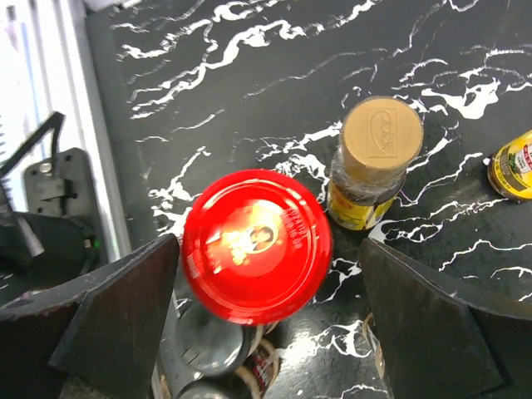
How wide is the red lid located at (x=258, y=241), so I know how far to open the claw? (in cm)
roughly 6.4 cm
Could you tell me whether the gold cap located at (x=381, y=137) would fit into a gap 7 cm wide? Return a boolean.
true
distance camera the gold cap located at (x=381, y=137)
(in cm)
roughly 11.7 cm
